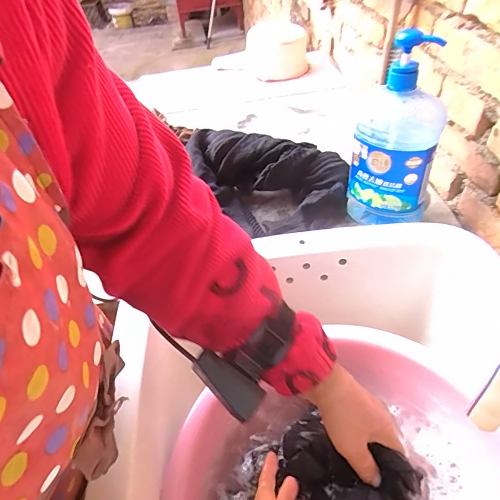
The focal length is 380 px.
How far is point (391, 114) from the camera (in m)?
0.491
